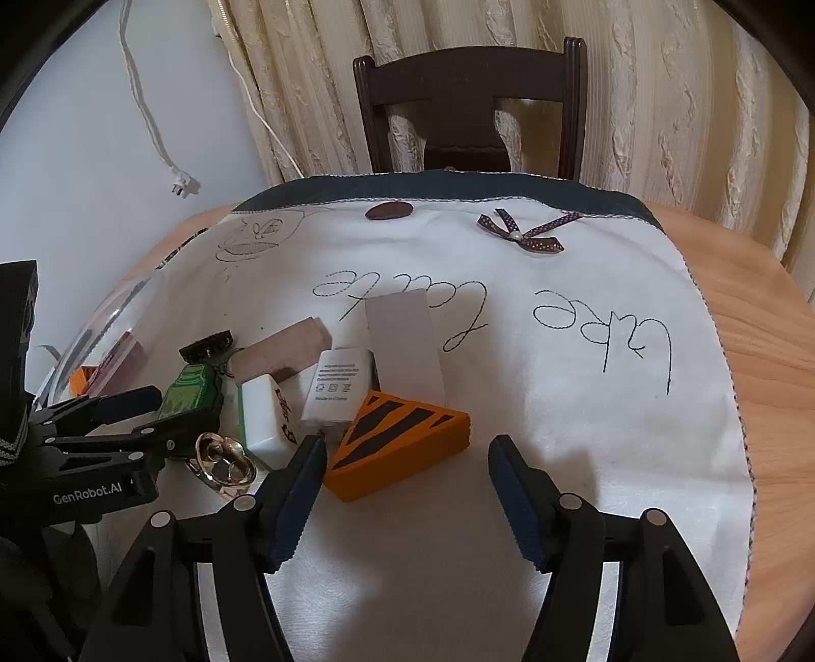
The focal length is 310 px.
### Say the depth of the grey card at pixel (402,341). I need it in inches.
5.6 in

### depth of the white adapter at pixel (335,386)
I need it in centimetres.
13.8 cm

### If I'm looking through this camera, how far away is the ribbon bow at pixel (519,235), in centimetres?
23.1 cm

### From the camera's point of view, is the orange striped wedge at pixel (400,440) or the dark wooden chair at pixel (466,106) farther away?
the dark wooden chair

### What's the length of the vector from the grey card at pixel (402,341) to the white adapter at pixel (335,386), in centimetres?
3.6 cm

